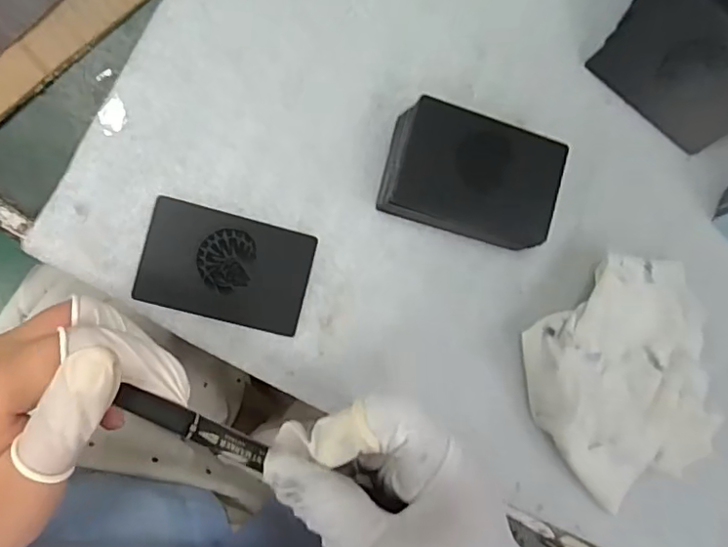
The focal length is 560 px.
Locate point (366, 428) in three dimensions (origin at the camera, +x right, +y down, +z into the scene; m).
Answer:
(-0.001, 0.057, 0.214)

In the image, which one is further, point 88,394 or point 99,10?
point 99,10

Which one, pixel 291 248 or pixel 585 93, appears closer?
pixel 291 248

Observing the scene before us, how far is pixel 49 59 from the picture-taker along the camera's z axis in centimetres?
24.2

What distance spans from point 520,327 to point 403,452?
0.461 feet

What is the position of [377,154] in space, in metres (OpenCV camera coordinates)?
(0.005, -0.063, 0.304)

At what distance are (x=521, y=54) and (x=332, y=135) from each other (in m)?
0.12

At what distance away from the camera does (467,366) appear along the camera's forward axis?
0.32 m

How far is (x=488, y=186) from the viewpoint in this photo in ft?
1.00

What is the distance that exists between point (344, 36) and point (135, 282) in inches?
6.60

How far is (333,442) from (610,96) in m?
0.25

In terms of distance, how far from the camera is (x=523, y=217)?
1.025ft

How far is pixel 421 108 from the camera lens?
0.950ft

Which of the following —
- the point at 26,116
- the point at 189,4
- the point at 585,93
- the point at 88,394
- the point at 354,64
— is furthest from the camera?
the point at 585,93

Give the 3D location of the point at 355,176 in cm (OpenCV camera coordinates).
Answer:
(-0.6, -5.2, 30.0)

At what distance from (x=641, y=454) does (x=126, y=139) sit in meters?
0.32

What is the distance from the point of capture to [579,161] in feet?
1.12

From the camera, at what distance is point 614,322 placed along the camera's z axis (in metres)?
0.33

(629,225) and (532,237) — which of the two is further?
(629,225)

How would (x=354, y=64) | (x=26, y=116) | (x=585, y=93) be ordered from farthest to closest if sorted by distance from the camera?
1. (x=585, y=93)
2. (x=354, y=64)
3. (x=26, y=116)

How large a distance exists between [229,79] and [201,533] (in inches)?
10.75

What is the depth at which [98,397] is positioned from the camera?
0.16m

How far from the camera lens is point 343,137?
0.973 feet
